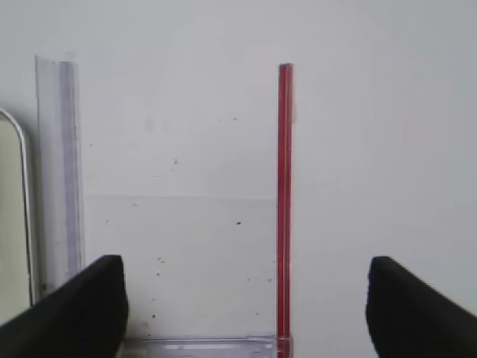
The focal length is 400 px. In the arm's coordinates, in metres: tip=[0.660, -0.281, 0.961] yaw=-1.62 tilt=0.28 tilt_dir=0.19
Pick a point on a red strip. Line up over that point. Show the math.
Red strip: at (285, 198)
Going straight down, the gripper lands at: (262, 194)
Gap right in the image ≈ 0.018 m
Gap up in the image ≈ -0.003 m
Image right, in the arm's axes = (cos(yaw), sin(yaw)) = (cos(-1.62), sin(-1.62)) = (-0.049, -0.999)
Image up, in the arm's axes = (-sin(yaw), cos(yaw)) = (0.999, -0.049)
Move = gap right * image right + gap up * image up = 0.018 * (-0.049, -0.999) + (-0.003) * (0.999, -0.049) = (-0.004, -0.018) m
Goal = tip + move = (0.660, -0.281) + (-0.004, -0.018) = (0.656, -0.299) m
Length of the move = sqrt((-0.004)^2 + (-0.018)^2) = 0.018 m
Lined up already (within 0.02 m)? 0.018 < 0.02, so yes
